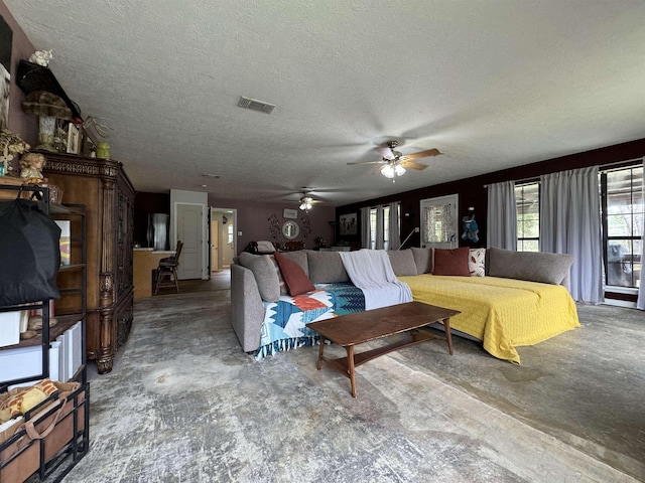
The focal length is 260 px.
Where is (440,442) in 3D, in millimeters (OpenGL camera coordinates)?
(591, -1003, -1305)

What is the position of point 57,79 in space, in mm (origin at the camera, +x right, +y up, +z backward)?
(-2103, 1286, -2080)

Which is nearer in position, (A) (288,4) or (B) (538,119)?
(A) (288,4)

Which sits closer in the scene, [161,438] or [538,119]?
[161,438]

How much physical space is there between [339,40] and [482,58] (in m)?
1.04

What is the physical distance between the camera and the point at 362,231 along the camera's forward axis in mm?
8625

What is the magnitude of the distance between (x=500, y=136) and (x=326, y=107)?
232 centimetres

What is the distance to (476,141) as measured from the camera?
3445mm

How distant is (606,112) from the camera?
8.71ft

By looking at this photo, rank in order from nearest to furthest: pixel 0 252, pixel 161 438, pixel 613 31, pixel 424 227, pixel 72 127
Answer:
pixel 0 252
pixel 161 438
pixel 613 31
pixel 72 127
pixel 424 227

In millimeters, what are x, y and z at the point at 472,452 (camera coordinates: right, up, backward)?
(708, -999, -1237)

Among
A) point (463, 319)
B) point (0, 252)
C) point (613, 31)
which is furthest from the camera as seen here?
point (463, 319)

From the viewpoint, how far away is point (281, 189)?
6449mm

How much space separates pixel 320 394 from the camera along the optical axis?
1722 mm

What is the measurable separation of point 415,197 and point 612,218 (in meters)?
3.56

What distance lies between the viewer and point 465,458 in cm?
120

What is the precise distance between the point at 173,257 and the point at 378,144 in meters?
4.93

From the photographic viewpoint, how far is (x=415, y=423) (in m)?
1.44

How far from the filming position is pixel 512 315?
248cm

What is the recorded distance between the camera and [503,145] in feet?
11.8

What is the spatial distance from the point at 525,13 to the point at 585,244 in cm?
389

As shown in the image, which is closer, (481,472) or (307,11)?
(481,472)

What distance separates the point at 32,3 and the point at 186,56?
751 mm
